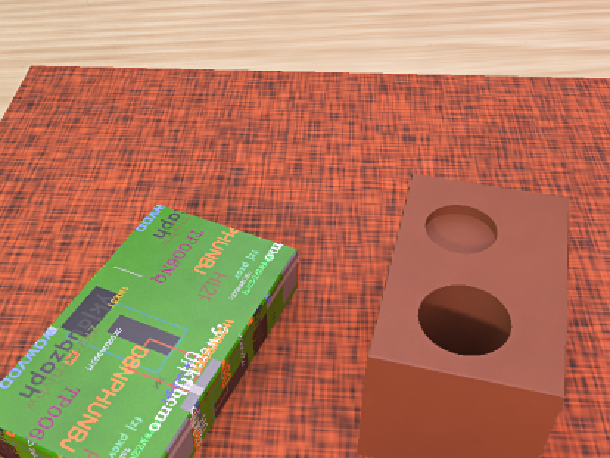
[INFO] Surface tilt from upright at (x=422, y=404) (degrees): 0
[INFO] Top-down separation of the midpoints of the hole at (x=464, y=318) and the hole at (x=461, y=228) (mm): 41
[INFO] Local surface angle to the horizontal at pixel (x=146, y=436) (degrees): 0
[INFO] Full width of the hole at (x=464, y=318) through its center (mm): 29
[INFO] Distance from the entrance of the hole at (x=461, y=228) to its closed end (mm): 4
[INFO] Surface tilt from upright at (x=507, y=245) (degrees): 90
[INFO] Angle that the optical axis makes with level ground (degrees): 44
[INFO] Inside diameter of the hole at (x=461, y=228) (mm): 25
